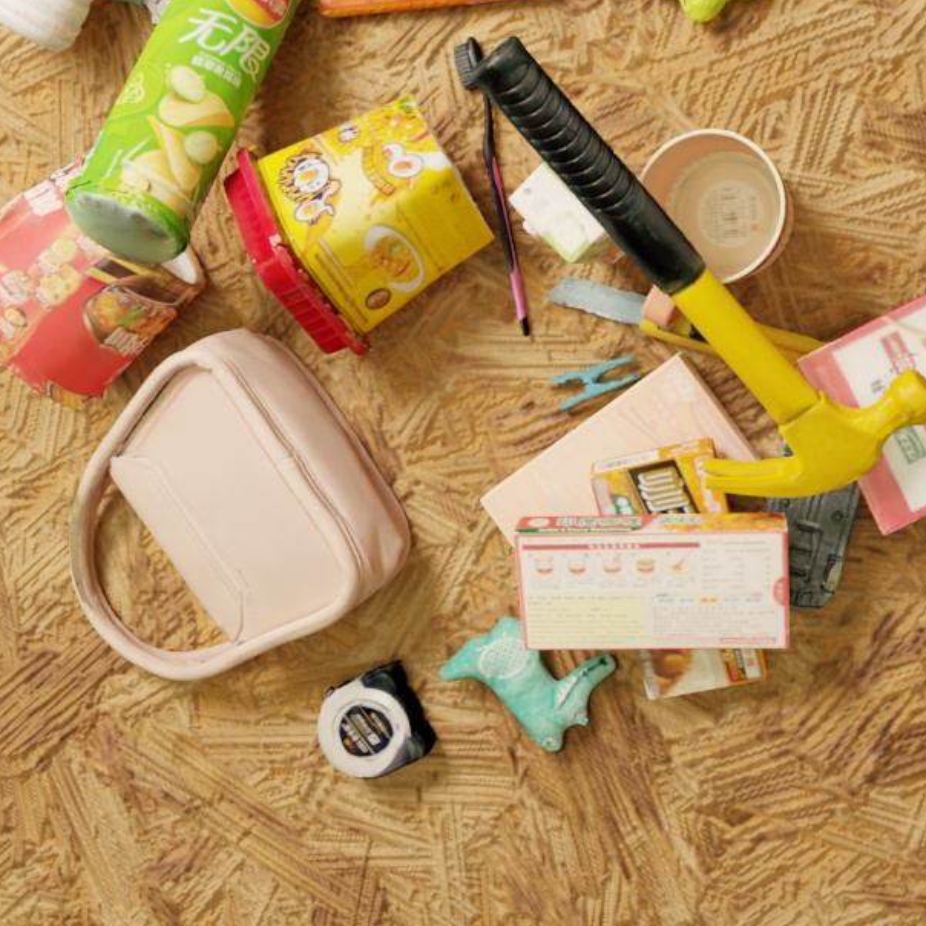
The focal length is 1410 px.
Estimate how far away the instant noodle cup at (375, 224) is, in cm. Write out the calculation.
Opposite edges: (247, 149), (360, 354)
Real size ≈ 13.9 cm
Apparent size = √((360 − 247)² + (354 − 149)²) = 234 px
Distance = focal length × real size ÷ apparent size = 1410 × 13.9 ÷ 234 = 83.8 cm
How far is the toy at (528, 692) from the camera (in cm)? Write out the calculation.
Opposite edges: (466, 641), (586, 724)
Real size ≈ 9.2 cm
Apparent size = √((586 − 466)² + (724 − 641)²) = 146 px
Distance = focal length × real size ÷ apparent size = 1410 × 9.2 ÷ 146 = 88.8 cm
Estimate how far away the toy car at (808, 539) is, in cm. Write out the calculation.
Opposite edges: (816, 494), (816, 609)
Real size ≈ 6.9 cm
Apparent size = 609 − 494 = 115 px
Distance = focal length × real size ÷ apparent size = 1410 × 6.9 ÷ 115 = 84.6 cm
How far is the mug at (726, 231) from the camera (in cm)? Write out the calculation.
Opposite edges: (675, 137), (675, 326)
Real size ≈ 10.8 cm
Apparent size = 326 − 137 = 189 px
Distance = focal length × real size ÷ apparent size = 1410 × 10.8 ÷ 189 = 80.6 cm
